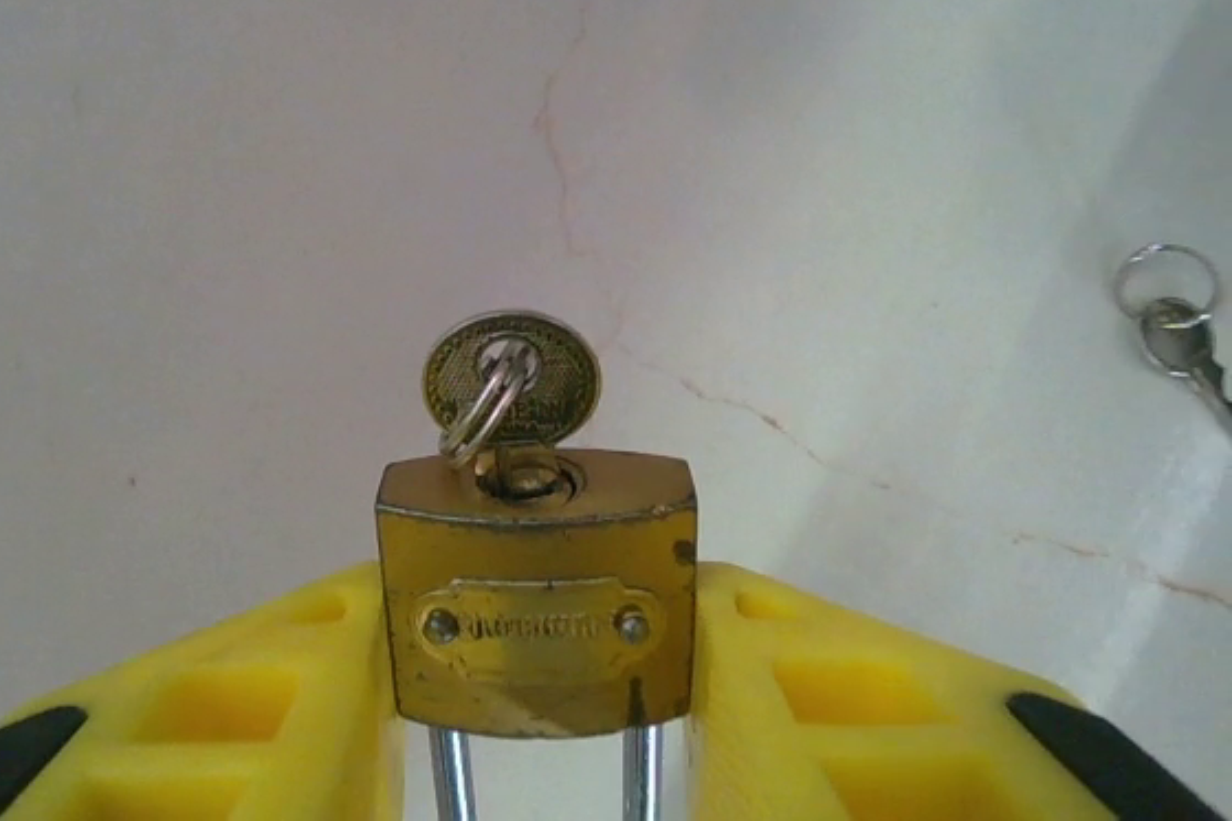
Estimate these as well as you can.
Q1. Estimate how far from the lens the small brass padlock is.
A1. 7.9 cm.

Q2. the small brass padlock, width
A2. 2.9 cm.

